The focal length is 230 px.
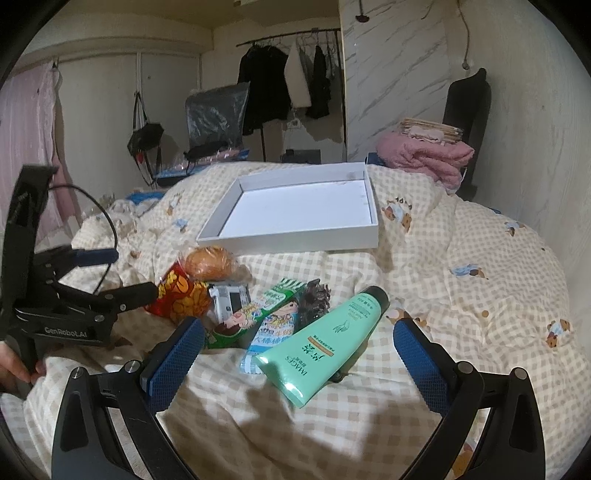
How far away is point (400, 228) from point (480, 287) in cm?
16.5

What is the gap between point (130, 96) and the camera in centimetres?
92.4

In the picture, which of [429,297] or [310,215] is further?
[310,215]

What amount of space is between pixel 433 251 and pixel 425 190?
121 millimetres

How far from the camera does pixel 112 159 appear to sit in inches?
39.70

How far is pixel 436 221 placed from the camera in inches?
12.83

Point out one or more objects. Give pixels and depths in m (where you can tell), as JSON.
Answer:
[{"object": "small white packet", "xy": [231, 301]}, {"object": "wrapped bun", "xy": [209, 264]}, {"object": "clothes rack", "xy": [288, 81]}, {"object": "green tube", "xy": [329, 343]}, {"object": "pink blanket", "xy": [425, 155]}, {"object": "empty white box", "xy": [292, 240], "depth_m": 0.298}]

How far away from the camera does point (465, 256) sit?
0.300m

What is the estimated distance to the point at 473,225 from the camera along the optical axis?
309 mm

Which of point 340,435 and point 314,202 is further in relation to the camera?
point 314,202

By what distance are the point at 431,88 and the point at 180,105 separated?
1594 mm

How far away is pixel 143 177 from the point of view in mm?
1254

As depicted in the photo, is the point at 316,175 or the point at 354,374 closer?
the point at 354,374

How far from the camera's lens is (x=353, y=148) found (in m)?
0.846

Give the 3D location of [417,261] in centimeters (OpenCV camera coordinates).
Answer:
(17.3, 1.1, 30.2)

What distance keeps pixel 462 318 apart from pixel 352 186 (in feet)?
0.964

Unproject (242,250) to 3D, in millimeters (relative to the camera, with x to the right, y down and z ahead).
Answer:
(-78, -5, 319)

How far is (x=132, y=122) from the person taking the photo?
3.369 feet
